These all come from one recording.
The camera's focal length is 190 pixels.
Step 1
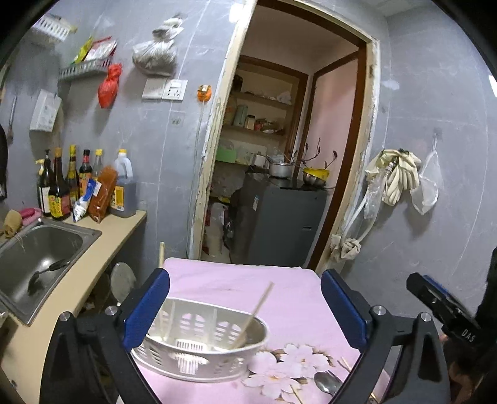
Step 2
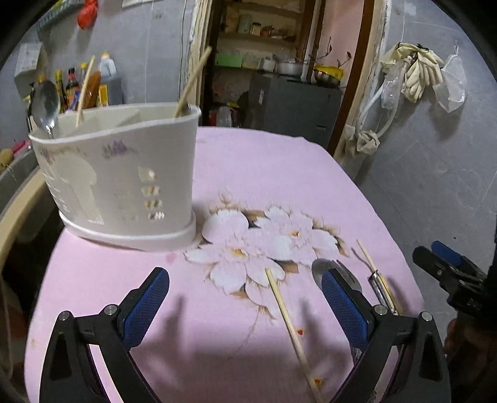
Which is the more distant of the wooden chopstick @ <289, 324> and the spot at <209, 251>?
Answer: spot at <209, 251>
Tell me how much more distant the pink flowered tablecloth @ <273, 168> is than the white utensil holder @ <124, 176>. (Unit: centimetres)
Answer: 20.5
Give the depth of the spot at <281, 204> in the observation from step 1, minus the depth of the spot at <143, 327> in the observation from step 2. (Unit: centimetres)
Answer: 114.1
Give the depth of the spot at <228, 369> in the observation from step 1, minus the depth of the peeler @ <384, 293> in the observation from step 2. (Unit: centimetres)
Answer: 4.7
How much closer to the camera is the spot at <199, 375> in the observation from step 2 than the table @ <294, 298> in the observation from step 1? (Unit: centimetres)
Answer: 35.1
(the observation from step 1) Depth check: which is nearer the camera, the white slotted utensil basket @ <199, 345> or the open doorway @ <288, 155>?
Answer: white slotted utensil basket
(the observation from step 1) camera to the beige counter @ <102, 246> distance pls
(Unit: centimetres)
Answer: 43.8
